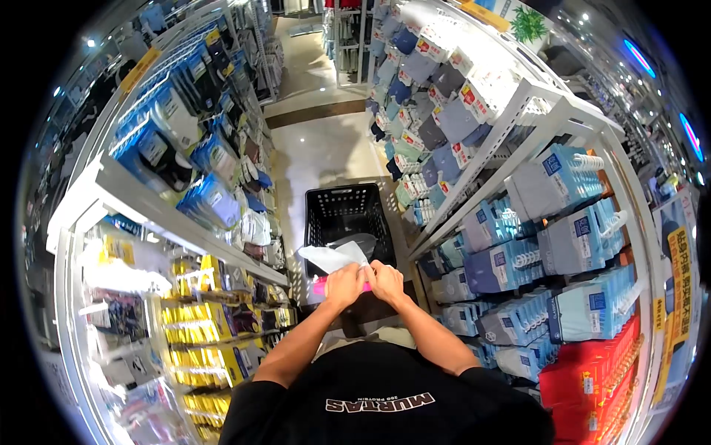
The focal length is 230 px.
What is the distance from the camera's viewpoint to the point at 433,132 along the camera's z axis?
79.4cm

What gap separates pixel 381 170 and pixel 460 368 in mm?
1692

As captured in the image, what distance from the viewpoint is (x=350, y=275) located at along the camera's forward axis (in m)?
0.551

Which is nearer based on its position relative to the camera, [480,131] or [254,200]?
[480,131]

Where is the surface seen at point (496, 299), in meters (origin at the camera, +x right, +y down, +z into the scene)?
(0.531, 0.259, 0.825)

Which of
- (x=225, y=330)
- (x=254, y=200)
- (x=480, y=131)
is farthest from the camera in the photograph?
(x=254, y=200)

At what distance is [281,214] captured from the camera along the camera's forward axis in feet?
5.823

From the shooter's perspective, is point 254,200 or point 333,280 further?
point 254,200

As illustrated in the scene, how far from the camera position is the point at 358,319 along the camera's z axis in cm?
148.9

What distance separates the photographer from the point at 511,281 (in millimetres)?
511

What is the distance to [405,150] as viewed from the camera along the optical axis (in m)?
1.110

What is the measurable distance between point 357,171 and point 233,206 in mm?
1383

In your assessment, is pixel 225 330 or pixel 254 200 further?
pixel 254 200

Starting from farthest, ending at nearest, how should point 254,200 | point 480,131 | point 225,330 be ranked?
point 254,200, point 480,131, point 225,330

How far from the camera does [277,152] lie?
6.650ft

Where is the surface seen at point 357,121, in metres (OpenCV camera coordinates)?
(-0.123, -1.133, 2.006)

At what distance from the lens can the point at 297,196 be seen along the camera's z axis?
6.032 ft

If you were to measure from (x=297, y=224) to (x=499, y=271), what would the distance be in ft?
5.207

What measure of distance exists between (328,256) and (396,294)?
0.979ft

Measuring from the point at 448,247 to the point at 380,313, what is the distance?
95.9 cm

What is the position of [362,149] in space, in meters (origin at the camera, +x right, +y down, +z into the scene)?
(-0.070, -0.807, 1.982)

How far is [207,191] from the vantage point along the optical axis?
521mm

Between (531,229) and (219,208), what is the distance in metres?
0.996
